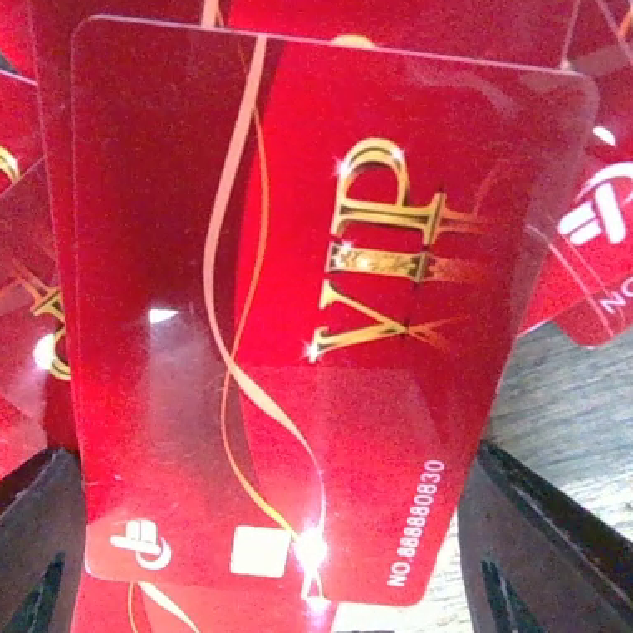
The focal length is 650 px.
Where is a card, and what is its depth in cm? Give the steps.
Position in the image: (309, 263)
Edge pixels: (79, 295), (512, 340)
Apparent span = √((512 − 79)² + (340 − 295)²) = 435 px
Physical span ≈ 5.4 cm
Depth = focal length × physical span ÷ apparent span = 650 × 5.4 ÷ 435 = 8.1 cm
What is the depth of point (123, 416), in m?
0.089
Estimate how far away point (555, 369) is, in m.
0.085
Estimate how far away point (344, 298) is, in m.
0.079
